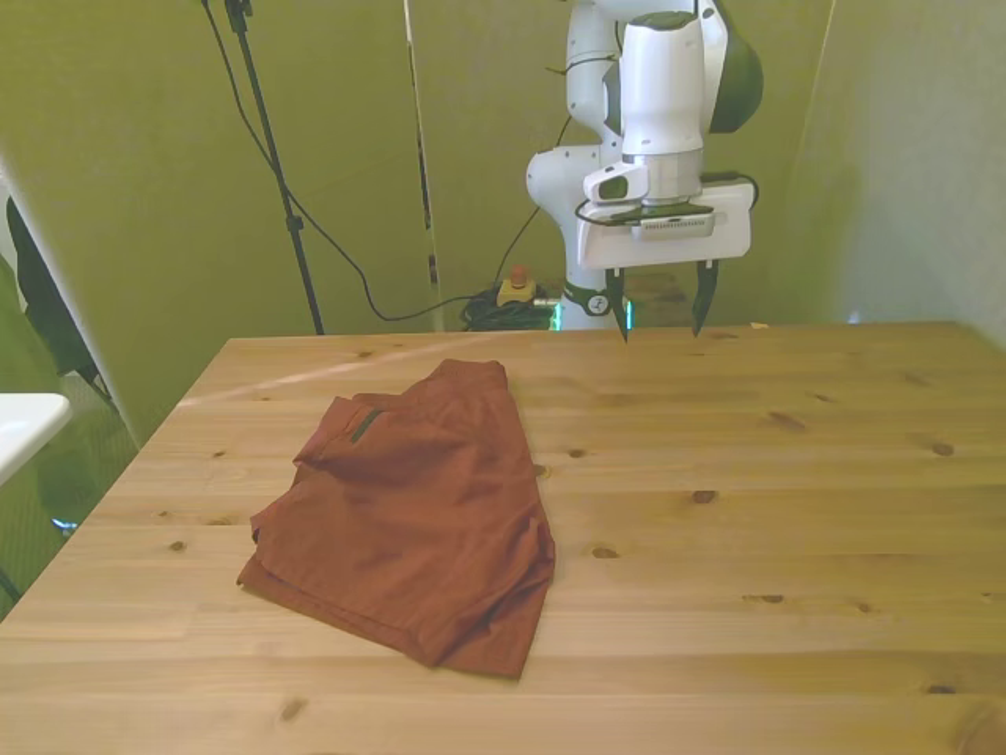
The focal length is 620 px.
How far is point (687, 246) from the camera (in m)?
0.702
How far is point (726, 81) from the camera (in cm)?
67.9
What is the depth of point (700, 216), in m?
0.690
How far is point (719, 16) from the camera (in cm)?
73.1
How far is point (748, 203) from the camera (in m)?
0.680
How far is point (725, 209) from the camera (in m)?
0.683
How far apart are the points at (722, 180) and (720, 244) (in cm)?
7.0
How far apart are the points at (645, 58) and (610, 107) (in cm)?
8.3
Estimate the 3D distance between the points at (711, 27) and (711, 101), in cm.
11.2
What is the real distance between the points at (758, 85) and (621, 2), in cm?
23.5
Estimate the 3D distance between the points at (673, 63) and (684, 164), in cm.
9.6
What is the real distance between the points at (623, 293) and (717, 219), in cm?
13.2
